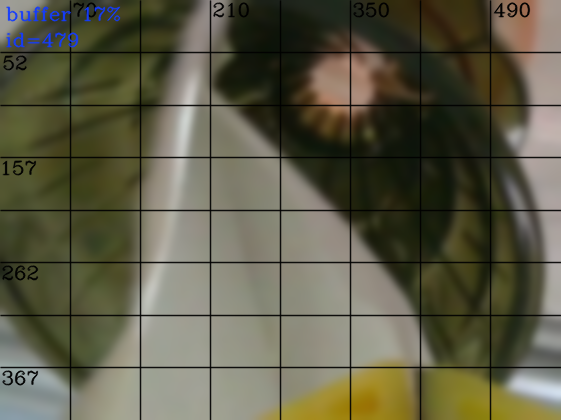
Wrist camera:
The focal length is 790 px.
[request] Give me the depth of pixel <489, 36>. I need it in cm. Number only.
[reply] 18.0
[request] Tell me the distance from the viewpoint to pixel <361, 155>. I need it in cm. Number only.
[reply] 20.3
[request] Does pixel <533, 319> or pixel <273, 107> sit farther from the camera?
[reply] pixel <273, 107>
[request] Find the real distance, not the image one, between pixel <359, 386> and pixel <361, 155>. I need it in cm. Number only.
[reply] 12.3
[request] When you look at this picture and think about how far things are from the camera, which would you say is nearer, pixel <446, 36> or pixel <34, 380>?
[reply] pixel <446, 36>
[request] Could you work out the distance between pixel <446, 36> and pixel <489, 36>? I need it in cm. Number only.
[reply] 1.1
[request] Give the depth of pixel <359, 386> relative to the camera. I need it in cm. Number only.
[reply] 8.5
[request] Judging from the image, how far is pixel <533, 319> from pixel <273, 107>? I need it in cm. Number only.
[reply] 9.5
